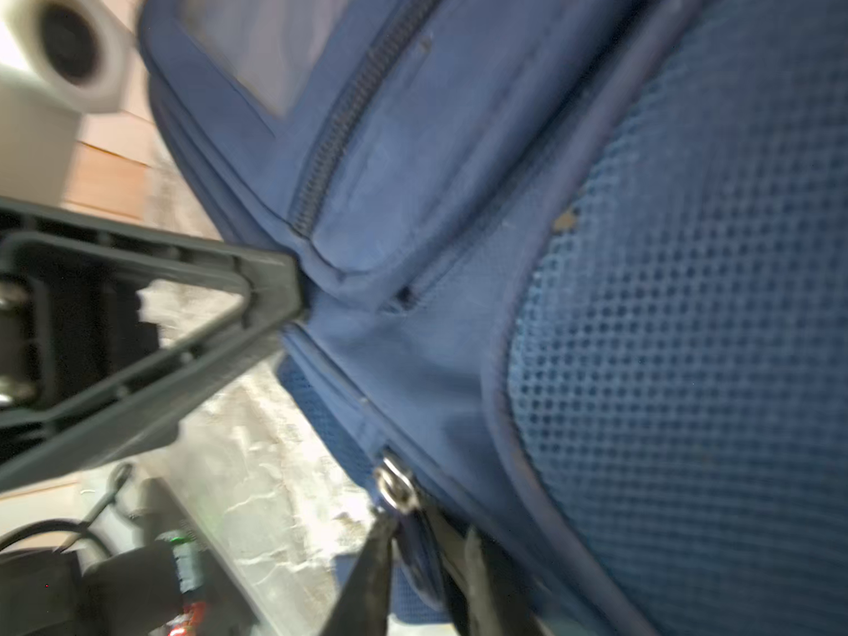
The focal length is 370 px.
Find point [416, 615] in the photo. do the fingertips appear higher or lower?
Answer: higher
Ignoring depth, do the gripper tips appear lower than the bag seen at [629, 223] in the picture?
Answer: yes
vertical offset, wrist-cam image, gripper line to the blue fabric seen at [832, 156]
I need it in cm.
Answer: up: 8.4 centimeters
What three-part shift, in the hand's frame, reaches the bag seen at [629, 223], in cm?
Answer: right: 3.0 centimeters / up: 7.6 centimeters / back: 0.8 centimeters
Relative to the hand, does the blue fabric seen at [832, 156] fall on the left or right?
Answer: right
